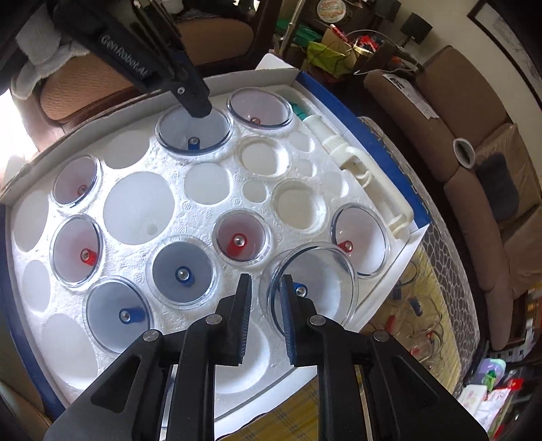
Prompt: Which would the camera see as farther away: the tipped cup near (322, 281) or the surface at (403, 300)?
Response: the surface at (403, 300)

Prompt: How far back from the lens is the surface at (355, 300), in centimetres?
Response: approx. 15.3 centimetres

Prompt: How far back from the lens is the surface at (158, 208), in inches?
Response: approx. 5.6 inches

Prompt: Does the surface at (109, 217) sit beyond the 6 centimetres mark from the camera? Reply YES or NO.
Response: YES

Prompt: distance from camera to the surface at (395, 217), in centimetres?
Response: approx. 20.0 centimetres

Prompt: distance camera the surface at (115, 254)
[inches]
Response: approx. 4.7 inches

